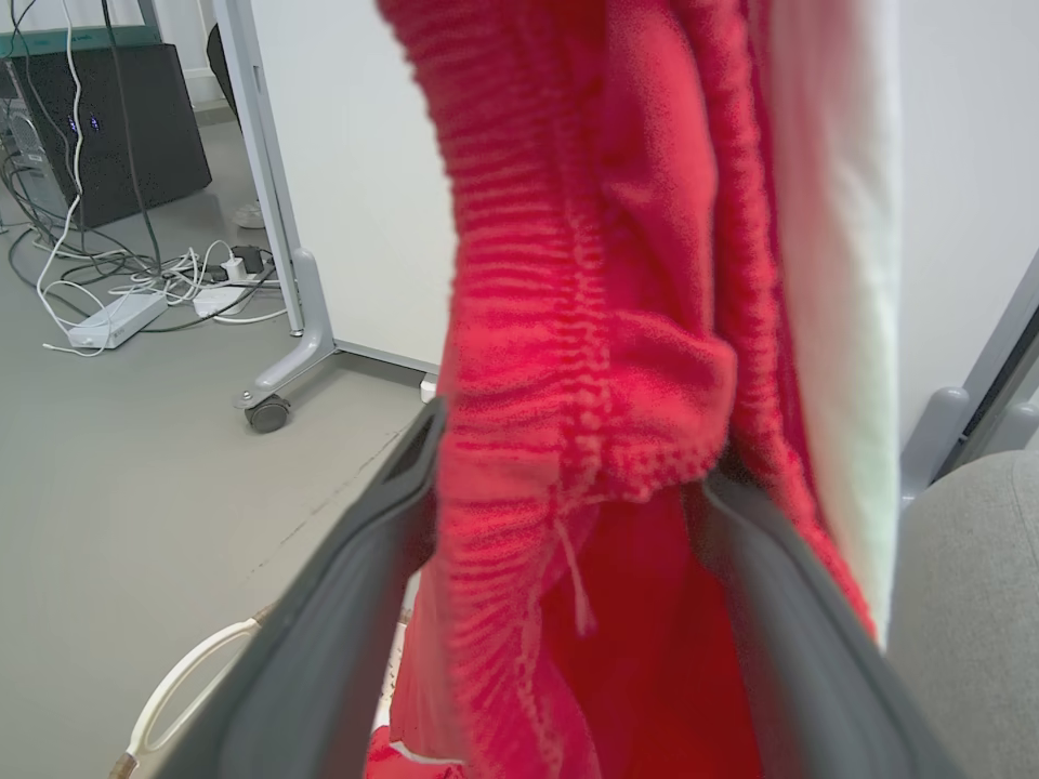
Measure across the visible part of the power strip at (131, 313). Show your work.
Physical span ≈ 20.6 cm
Opposite edges: (75, 348), (163, 294)
Apparent span = sqrt((163 - 75)^2 + (348 - 294)^2) = 103 px
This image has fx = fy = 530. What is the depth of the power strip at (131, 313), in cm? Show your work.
Distance = focal length * physical span / apparent span = 530 * 20.6 / 103 = 106.0 cm
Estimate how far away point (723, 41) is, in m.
0.07
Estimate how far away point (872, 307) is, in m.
0.08
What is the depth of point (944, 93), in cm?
48.1
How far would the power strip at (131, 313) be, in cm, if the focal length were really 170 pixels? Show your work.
Distance = focal length * physical span / apparent span = 170 * 20.6 / 103 = 34.0 cm
